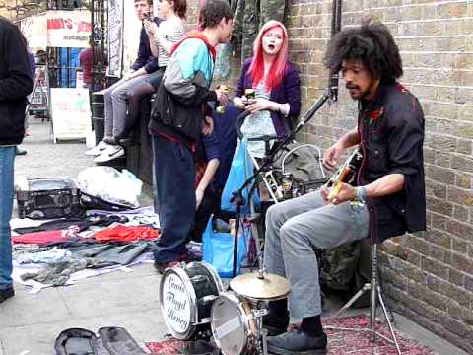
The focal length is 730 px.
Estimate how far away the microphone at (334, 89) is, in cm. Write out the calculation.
Edge pixels: (334, 73), (333, 102)
Actual size across the line of sight ≈ 21.1 cm
Size in the image = √((334 - 333)² + (102 - 73)²) = 29 px
Distance from the camera = focal length × actual size / size in the image = 730 × 21.1 / 29 = 531.1 cm
